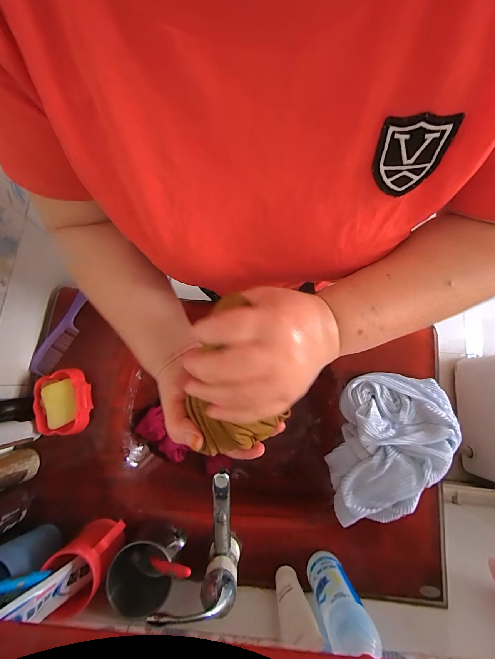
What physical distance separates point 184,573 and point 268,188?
468mm

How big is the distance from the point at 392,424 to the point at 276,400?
1.324ft

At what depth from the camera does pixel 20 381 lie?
1.714 feet

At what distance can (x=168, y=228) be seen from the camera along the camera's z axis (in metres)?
0.23

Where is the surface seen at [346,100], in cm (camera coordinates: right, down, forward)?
(6.0, -13.9, 16.8)

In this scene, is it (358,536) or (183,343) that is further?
(358,536)

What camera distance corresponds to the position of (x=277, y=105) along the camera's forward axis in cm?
17.5

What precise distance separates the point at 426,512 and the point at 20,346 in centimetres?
81.0

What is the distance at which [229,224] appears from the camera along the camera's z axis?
23.6 centimetres

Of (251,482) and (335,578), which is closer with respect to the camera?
(335,578)

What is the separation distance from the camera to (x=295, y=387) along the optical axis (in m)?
0.21

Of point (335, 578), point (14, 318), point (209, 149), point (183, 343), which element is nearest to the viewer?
point (209, 149)

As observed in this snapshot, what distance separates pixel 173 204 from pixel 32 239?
45.6cm

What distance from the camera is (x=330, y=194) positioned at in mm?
211

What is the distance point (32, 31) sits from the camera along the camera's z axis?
14.3cm

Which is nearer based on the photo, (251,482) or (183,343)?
(183,343)

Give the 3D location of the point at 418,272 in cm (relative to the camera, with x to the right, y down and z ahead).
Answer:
(14.9, -5.0, 24.0)

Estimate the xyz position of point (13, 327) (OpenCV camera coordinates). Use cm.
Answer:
(-42.1, -0.4, 49.6)

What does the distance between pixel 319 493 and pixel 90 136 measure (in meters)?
0.63

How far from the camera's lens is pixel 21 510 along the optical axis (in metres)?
0.47

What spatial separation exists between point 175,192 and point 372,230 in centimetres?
16.3

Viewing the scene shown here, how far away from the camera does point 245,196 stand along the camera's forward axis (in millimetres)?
220

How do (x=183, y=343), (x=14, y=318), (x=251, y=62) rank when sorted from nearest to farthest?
1. (x=251, y=62)
2. (x=183, y=343)
3. (x=14, y=318)
